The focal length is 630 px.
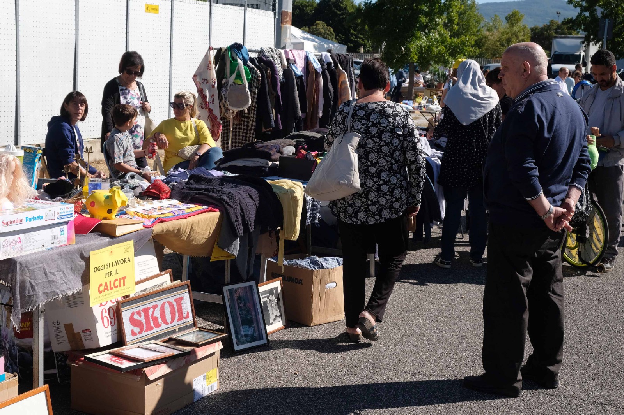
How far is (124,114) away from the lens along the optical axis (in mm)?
4996

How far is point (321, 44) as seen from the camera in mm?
21141

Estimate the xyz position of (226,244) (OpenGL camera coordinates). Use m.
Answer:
(-0.55, -0.24, -4.00)

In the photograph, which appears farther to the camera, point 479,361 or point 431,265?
point 431,265

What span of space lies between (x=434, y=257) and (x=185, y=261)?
120 inches

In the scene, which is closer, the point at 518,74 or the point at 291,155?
the point at 518,74

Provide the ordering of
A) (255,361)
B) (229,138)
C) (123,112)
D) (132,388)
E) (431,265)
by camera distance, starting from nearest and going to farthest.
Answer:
(132,388) → (255,361) → (123,112) → (431,265) → (229,138)

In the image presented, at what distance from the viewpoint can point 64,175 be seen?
5223 mm

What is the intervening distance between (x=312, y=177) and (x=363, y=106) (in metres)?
0.55

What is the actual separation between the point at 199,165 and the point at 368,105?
2120mm

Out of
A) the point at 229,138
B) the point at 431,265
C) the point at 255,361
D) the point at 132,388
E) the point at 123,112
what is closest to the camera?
the point at 132,388

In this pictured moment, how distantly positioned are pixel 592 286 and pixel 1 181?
485 cm

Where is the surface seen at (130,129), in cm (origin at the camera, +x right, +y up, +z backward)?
(-168, 72, -580)

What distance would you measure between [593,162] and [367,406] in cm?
336

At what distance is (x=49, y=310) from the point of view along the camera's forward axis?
333cm

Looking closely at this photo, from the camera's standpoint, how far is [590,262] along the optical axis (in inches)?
237

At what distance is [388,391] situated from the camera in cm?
353

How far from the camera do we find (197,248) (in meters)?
3.91

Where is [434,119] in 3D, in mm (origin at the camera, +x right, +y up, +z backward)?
(1700, 1219, -8688)

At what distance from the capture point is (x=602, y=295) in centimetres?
534

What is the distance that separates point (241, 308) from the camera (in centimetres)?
408

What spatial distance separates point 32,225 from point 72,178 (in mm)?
2505
